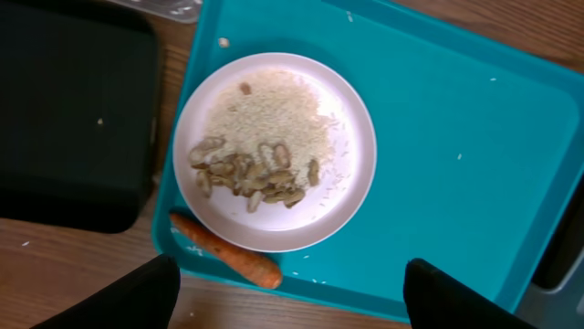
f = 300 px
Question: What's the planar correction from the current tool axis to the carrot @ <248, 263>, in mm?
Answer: The alignment correction needed for the carrot @ <248, 263> in the gripper's frame is 42 mm left and 142 mm down.

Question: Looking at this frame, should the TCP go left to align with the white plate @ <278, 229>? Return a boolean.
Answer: True

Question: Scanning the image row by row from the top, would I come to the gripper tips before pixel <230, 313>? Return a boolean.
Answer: True.

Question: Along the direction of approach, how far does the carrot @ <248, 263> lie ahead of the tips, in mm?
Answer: Approximately 147 mm.

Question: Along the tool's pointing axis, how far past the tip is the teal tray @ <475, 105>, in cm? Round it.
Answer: Close to 23 cm.

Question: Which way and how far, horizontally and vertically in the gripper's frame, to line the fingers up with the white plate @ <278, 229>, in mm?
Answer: To line the gripper up with the white plate @ <278, 229> in its own frame, it should move 14 mm left and 122 mm down.

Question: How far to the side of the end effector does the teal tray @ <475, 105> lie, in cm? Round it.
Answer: Around 19 cm right.

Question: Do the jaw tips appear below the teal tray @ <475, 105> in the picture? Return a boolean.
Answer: True.

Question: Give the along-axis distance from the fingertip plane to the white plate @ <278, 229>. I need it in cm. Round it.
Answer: Something like 18 cm.

